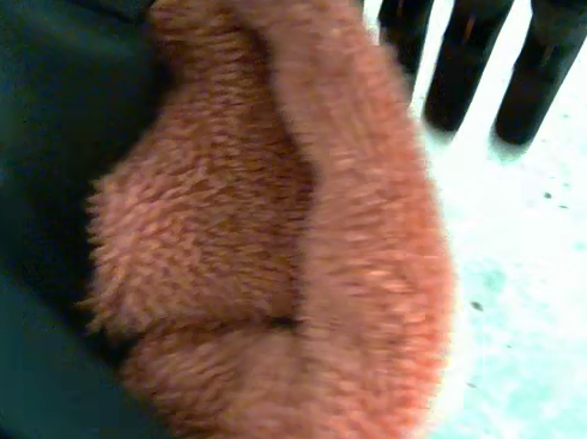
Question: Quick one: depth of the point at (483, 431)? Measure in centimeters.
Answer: 46.2

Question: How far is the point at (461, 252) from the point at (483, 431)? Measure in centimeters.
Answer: 18.4

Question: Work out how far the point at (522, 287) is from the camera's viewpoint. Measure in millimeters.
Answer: 480

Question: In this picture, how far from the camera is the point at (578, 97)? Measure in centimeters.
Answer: 50.5

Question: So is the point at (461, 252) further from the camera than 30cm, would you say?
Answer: Yes.

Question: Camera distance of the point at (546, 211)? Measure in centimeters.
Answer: 48.9

